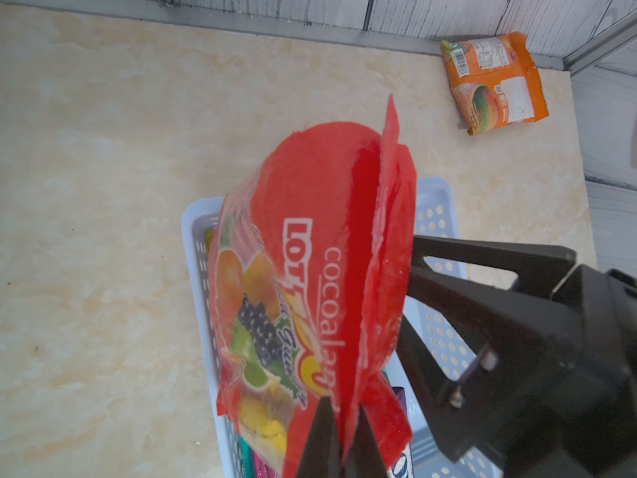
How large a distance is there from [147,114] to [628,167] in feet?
2.380

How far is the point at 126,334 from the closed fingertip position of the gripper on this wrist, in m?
0.244

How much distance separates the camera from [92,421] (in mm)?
239

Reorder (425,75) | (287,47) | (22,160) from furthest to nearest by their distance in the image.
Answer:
(425,75), (287,47), (22,160)

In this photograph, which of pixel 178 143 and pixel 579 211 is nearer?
pixel 178 143

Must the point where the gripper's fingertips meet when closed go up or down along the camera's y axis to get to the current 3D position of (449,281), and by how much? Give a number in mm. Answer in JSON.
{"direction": "up", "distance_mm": 39}

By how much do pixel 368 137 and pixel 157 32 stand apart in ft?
1.051

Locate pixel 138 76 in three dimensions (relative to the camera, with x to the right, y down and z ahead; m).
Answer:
(-0.175, -0.149, 0.281)

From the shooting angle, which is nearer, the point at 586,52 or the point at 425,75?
the point at 425,75

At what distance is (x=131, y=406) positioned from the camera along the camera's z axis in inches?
9.76

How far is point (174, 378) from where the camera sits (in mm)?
259

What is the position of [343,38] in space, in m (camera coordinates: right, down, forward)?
(0.034, -0.241, 0.356)

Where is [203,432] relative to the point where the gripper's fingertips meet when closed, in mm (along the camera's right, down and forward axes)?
(-118, 124, 169)

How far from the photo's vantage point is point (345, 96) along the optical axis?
1.133 feet

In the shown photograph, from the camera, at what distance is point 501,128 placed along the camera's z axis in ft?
1.380

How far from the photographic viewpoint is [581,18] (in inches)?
15.56

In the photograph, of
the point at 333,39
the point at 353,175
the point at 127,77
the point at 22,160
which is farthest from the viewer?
the point at 333,39

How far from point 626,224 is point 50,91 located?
2.686ft

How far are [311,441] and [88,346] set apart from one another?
0.894 feet

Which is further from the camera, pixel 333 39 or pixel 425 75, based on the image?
pixel 425 75

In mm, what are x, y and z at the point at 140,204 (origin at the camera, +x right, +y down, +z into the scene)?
(-170, -30, 269)

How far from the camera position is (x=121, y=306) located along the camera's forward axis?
0.835 ft

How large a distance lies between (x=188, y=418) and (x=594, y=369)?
12.08 inches

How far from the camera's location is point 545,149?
449mm

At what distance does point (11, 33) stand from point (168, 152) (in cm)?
14.7

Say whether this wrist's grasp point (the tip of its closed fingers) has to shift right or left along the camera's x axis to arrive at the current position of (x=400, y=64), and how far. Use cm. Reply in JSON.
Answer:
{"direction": "right", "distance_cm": 10.9}

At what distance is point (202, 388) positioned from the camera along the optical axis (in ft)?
0.869
